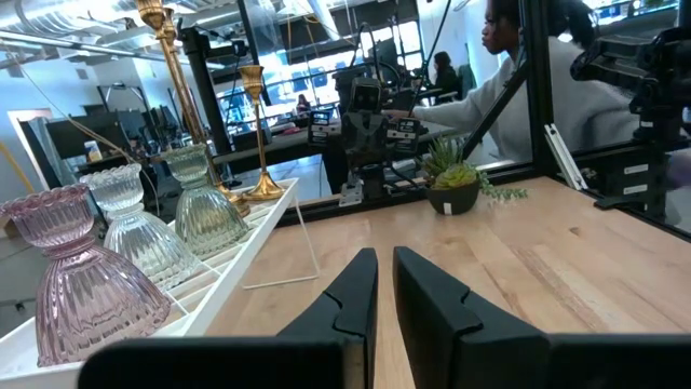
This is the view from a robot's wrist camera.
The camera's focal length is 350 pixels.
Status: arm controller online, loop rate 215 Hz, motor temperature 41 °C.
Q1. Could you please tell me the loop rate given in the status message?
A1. 215 Hz

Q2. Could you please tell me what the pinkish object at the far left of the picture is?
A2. A ribbed, pink-tinted glass piece

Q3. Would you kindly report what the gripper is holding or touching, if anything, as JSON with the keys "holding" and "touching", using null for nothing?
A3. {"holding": null, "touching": null}

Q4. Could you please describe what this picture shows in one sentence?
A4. A black gripper is held over a wooden tabletop with ribbed glass pieces and gold candlesticks on a white rack at the left, a potted plant near the back, and people and equipment in a workspace beyond.

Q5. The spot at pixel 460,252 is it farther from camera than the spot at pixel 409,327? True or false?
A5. True.

